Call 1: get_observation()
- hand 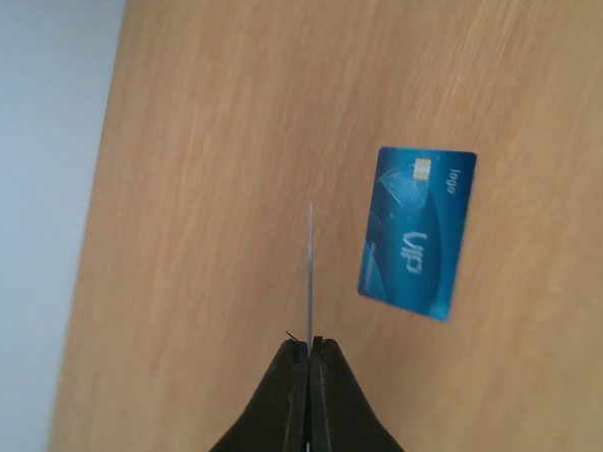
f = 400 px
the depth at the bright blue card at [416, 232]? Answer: 8.0 inches
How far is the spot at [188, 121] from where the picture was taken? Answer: 13.1 inches
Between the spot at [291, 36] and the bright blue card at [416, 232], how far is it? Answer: 6.1 inches
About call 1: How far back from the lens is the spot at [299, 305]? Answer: 10.0 inches
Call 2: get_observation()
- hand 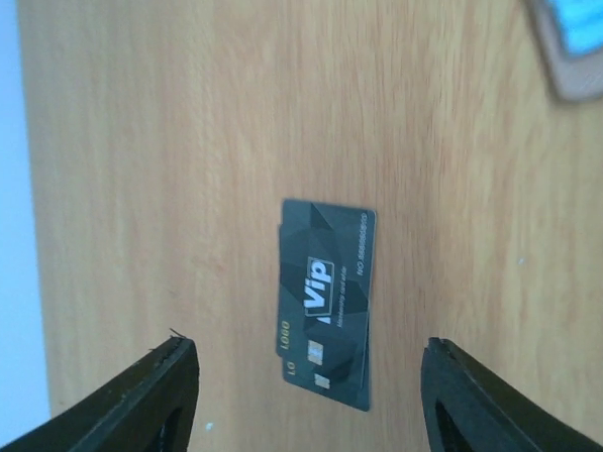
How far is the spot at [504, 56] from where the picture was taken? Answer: 5.2 inches
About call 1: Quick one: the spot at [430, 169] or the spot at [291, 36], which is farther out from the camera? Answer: the spot at [291, 36]
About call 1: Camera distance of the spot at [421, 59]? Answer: 8.0 inches
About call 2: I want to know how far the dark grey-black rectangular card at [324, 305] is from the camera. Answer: 7.5 inches
